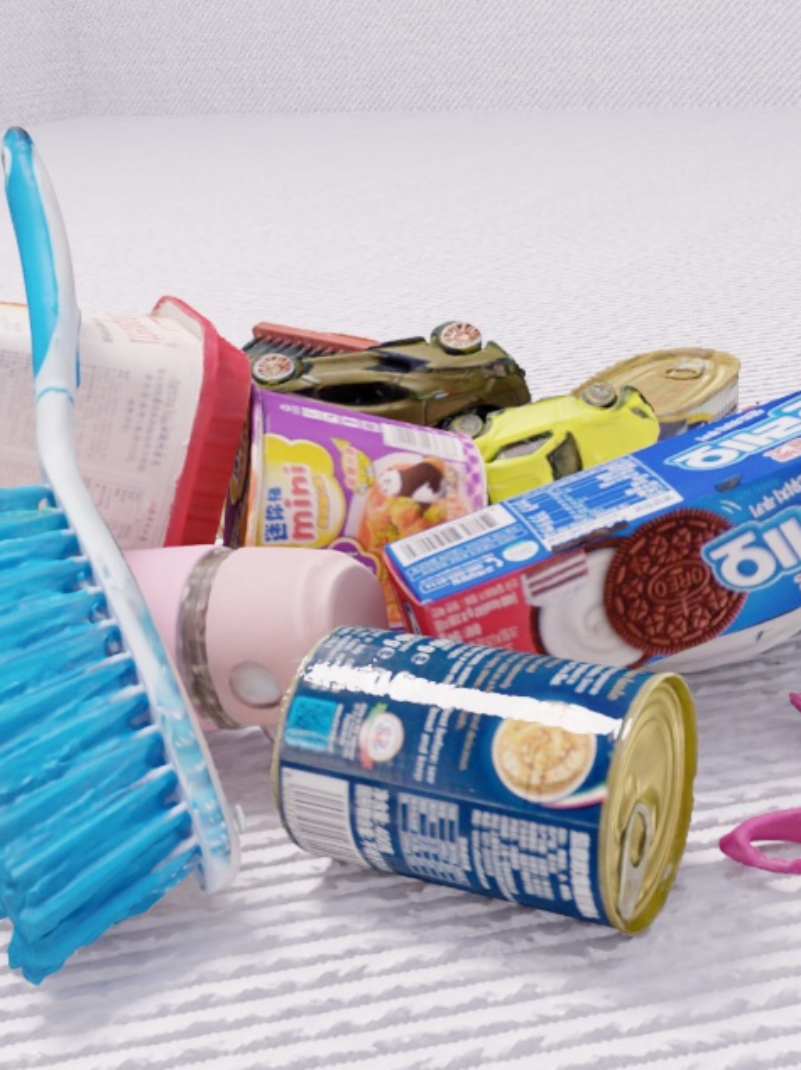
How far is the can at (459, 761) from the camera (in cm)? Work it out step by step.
Edge pixels: (276, 745), (692, 809)
Actual size ≈ 12.8 cm
Size in pixels = √((692 − 276)² + (809 − 745)²) = 421 px
Focal length ≈ 1550 px
Depth = focal length × actual size / size in pixels = 1550 × 12.8 / 421 = 47.1 cm
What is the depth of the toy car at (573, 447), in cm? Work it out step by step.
Edge pixels: (484, 465), (650, 404)
Actual size ≈ 7.9 cm
Size in pixels = √((650 − 484)² + (465 − 404)²) = 177 px
Depth = focal length × actual size / size in pixels = 1550 × 7.9 / 177 = 69.2 cm
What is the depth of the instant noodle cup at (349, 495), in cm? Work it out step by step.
Edge pixels: (247, 450), (486, 505)
Actual size ≈ 10.2 cm
Size in pixels = √((486 − 247)² + (505 − 450)²) = 245 px
Depth = focal length × actual size / size in pixels = 1550 × 10.2 / 245 = 64.5 cm
